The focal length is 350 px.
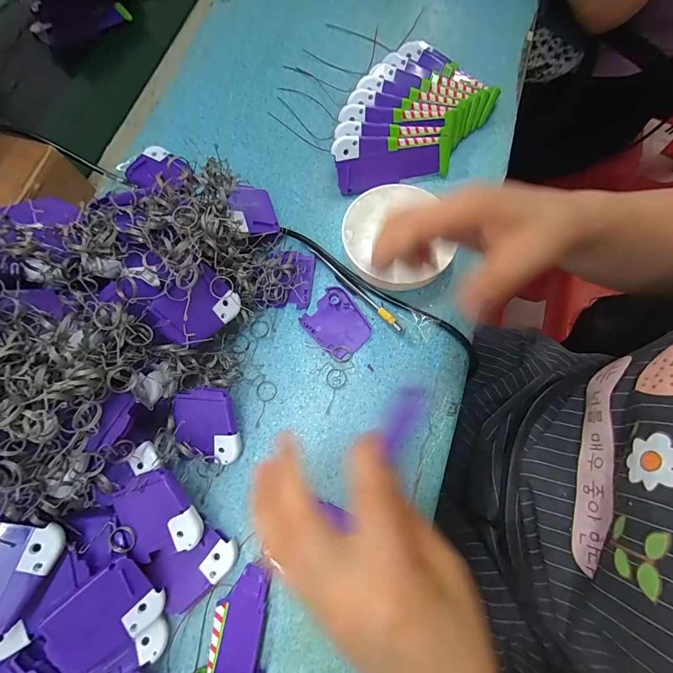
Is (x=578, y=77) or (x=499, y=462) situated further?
(x=578, y=77)

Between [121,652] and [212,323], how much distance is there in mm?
232

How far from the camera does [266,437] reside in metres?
0.302

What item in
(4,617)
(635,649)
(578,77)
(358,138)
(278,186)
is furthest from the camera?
(578,77)

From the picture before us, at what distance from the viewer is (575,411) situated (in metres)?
0.299

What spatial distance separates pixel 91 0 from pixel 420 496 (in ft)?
2.325

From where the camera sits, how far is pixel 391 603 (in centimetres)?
14.1

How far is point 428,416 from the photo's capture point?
304 mm

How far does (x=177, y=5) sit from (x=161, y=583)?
2.400ft

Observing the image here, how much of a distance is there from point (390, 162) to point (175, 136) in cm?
25.0

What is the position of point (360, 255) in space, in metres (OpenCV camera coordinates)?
(0.023, -0.079, 0.340)

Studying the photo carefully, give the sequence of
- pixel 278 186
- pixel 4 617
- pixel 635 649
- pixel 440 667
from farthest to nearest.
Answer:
pixel 278 186 → pixel 4 617 → pixel 635 649 → pixel 440 667

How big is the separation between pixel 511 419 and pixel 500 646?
0.202 metres

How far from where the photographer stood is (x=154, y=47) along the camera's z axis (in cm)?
51.6

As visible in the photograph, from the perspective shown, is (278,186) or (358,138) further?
(278,186)

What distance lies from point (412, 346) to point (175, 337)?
0.201 meters

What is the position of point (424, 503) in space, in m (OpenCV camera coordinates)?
(0.071, 0.135, 0.283)

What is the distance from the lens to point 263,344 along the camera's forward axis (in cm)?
32.8

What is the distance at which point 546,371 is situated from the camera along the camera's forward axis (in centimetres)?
42.4

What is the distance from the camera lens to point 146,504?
0.828ft

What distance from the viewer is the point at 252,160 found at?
0.390 m

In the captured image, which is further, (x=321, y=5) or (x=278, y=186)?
(x=321, y=5)

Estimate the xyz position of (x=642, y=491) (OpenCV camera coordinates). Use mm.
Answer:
(185, 93, 211)
